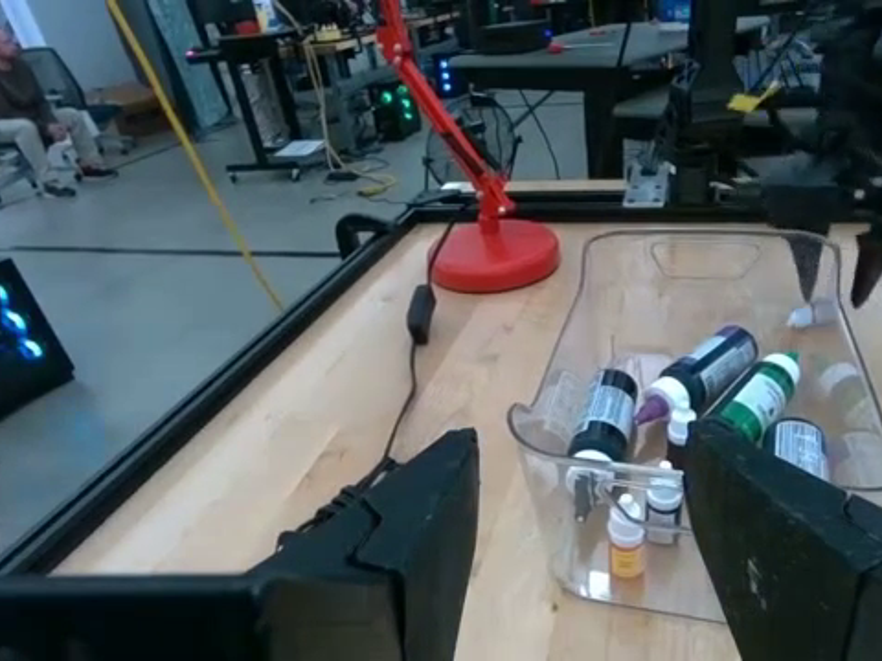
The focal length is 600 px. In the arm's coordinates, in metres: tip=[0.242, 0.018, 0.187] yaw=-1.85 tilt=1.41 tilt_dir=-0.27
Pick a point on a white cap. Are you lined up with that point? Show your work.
White cap: pixel (623, 526)
Where the gripper would land if lowered vertically: below the image
Offset right in the image ≈ 0.026 m
Offset up in the image ≈ 0.107 m
Image right, in the arm's axes = (cos(yaw), sin(yaw)) = (cos(-1.85), sin(-1.85)) = (-0.276, -0.961)
Image up, in the arm's axes = (-sin(yaw), cos(yaw)) = (0.961, -0.276)
Move = offset right × image right + offset up × image up = 0.026 × (-0.276, -0.961) + 0.107 × (0.961, -0.276) = (0.096, -0.055) m
New position = tip + move = (0.242, 0.018) + (0.096, -0.055) = (0.338, -0.037) m
Distance to move = √(0.096² + (-0.055)²) = 0.111 m
Lined up (within 0.02 m)? 0.111 ≥ 0.02, so no
